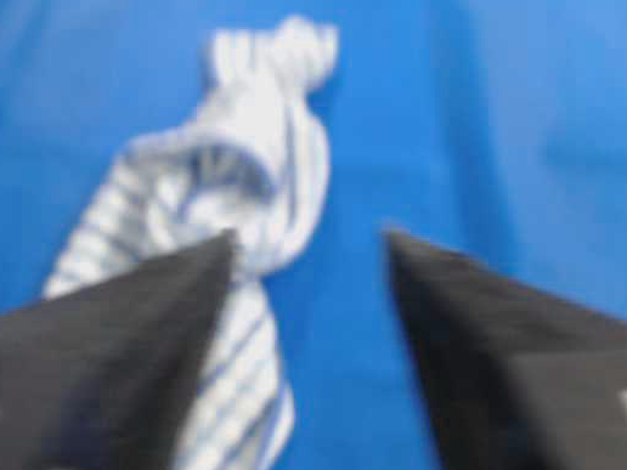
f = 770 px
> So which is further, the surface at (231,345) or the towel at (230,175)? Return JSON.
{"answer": "towel at (230,175)"}
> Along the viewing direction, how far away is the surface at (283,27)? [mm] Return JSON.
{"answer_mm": 558}
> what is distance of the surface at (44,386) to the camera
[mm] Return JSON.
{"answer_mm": 109}
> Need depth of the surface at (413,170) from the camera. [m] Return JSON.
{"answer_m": 0.466}
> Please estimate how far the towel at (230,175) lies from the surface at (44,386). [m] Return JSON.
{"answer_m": 0.334}
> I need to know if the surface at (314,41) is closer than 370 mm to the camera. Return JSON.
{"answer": false}
